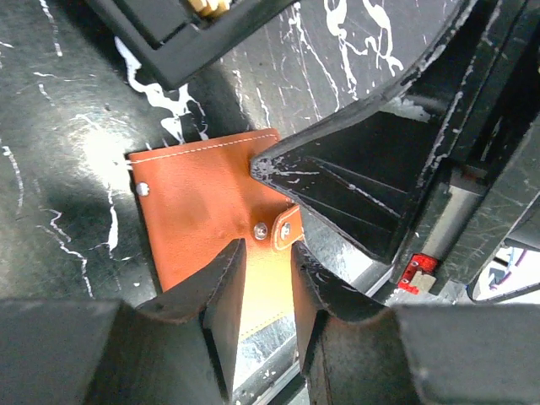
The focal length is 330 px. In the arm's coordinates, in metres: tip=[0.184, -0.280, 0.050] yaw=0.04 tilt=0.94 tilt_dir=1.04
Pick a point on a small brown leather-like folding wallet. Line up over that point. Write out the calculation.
Small brown leather-like folding wallet: pixel (199, 196)
Spot straight below the gripper: (237, 238)
Error right in the image ~ -0.020 m
Error up in the image ~ 0.023 m
Image right, in the arm's axes = (cos(yaw), sin(yaw)) = (cos(0.04), sin(0.04)) = (0.999, 0.040)
Image up, in the arm's axes = (-sin(yaw), cos(yaw)) = (-0.040, 0.999)
Move = error right * image right + error up * image up = -0.020 * (0.999, 0.040) + 0.023 * (-0.040, 0.999) = (-0.021, 0.022) m
Target = tip + move = (0.184, -0.280) + (-0.021, 0.022) = (0.163, -0.258) m
Length of the move = sqrt((-0.021)**2 + 0.022**2) = 0.030 m
Lined up already (within 0.02 m)? 0.030 >= 0.02, so no
